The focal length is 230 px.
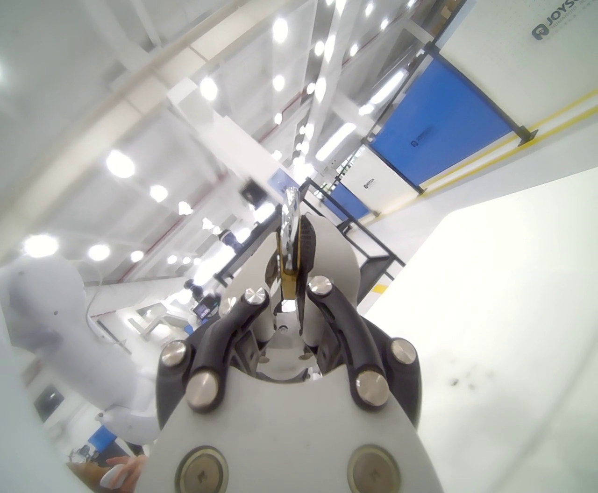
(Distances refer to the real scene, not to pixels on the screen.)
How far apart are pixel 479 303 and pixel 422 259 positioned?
0.262 metres

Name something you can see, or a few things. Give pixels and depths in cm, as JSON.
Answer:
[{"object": "lock", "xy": [286, 274], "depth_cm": 11.6}]

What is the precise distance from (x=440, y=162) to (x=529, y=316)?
295.8cm

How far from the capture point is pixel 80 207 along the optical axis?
3.180m

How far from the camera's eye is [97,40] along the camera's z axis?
215.2cm

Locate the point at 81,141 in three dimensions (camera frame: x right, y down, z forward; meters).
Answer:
(-2.448, -1.121, 2.451)

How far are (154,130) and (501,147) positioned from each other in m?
4.284

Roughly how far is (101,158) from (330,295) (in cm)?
346.1

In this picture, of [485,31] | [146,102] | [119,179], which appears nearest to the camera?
[485,31]

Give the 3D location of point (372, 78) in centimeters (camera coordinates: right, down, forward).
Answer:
(205.8, -417.3, 566.3)

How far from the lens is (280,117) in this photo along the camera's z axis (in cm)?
514.0

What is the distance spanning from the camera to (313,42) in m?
4.142

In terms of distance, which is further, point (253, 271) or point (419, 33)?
point (419, 33)

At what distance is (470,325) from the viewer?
325mm

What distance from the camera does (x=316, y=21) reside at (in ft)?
12.388

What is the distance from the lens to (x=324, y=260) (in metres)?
0.107

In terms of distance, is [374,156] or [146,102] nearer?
[146,102]

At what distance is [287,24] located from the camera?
11.136 ft
